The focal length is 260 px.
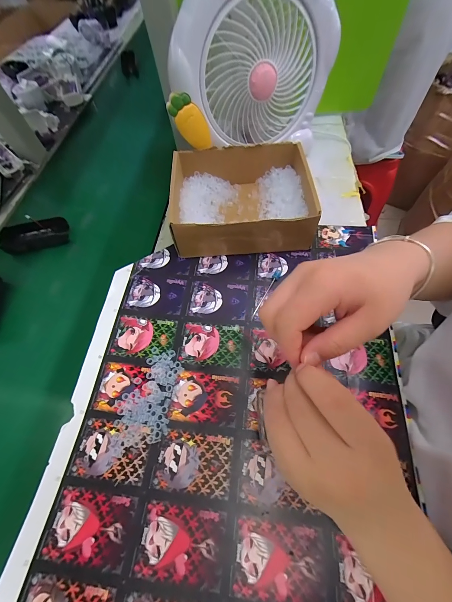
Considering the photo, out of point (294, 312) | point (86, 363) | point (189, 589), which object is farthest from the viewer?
point (86, 363)

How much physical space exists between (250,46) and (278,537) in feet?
1.928

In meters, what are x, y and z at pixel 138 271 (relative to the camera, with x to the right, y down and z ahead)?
(-0.134, -0.045, 0.397)

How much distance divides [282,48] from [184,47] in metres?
0.146

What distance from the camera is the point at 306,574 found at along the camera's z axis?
23.2 centimetres

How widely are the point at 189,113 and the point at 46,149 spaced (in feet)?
1.288

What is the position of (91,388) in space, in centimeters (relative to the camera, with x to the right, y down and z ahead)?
(-16.7, 10.9, 32.2)

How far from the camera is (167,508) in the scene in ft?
0.862

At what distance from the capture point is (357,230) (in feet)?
1.353

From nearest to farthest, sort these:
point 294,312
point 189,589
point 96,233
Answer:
point 294,312 → point 189,589 → point 96,233

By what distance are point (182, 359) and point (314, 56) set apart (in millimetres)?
490

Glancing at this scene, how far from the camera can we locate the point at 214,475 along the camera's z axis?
0.274 meters

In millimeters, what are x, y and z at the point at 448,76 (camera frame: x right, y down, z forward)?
(941, -952, 1100)

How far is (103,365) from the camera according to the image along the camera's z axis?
0.335 meters

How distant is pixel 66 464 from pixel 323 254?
42.4cm

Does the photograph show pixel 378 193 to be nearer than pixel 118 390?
No

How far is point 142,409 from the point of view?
0.306 m

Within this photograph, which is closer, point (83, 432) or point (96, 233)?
point (83, 432)

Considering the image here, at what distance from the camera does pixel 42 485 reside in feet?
0.905

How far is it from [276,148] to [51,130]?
0.534 meters

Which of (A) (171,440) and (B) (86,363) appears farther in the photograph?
(B) (86,363)

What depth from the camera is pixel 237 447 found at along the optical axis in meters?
0.286

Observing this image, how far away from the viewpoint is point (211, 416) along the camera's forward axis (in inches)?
11.88
